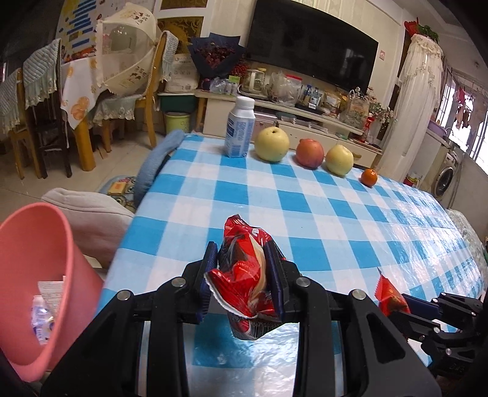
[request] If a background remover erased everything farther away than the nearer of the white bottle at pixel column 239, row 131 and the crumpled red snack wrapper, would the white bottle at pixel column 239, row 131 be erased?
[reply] yes
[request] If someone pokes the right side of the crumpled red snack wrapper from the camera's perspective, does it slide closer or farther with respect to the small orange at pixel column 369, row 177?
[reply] farther
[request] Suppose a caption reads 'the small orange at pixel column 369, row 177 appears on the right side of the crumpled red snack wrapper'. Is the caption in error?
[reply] no
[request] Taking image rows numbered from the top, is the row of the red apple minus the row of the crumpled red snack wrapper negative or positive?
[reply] negative
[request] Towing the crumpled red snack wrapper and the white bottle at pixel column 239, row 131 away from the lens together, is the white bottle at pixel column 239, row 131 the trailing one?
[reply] no
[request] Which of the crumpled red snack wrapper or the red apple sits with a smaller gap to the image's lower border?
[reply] the crumpled red snack wrapper
